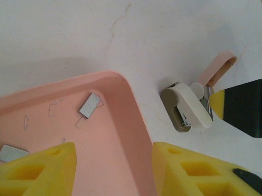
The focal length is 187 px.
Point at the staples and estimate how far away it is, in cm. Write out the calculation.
Location: (90, 105)
Edges: (83, 115), (97, 95)
Size in pixels = √((97 − 83)² + (115 − 95)²) = 24 px
Physical size ≈ 2.6 cm
Depth = focal length × physical size / size in pixels = 187 × 2.6 / 24 = 20.3 cm
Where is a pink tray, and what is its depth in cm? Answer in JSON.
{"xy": [135, 111], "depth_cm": 17.7}
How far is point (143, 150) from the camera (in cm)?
18.6
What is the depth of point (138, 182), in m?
0.20
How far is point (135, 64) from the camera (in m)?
0.24
